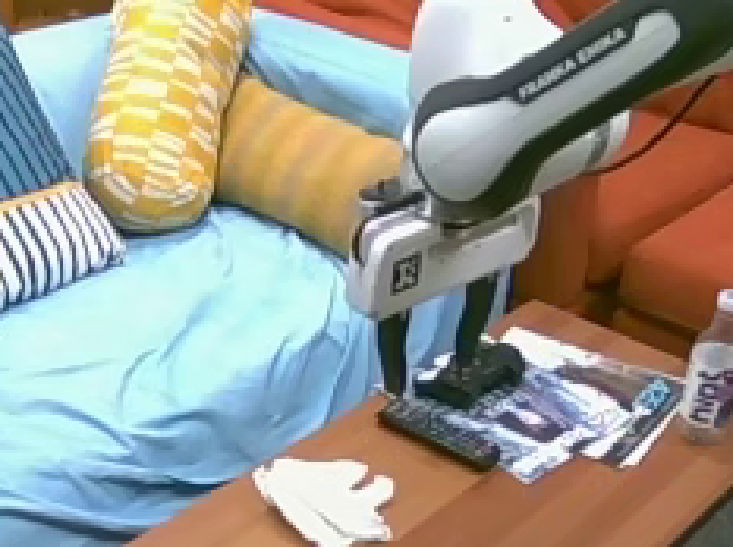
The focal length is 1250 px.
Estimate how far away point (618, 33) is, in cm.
75.7
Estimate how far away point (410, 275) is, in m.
1.024
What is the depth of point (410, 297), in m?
1.037
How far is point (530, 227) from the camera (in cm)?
109.8
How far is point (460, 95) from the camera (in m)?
0.840
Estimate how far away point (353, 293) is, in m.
1.019
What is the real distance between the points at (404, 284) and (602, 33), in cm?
30.6
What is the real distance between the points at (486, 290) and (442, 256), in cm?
9.2
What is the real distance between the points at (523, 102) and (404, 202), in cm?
20.1
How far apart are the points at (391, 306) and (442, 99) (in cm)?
21.5
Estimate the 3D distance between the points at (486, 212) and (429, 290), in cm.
18.7
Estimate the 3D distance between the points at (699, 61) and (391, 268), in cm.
32.2
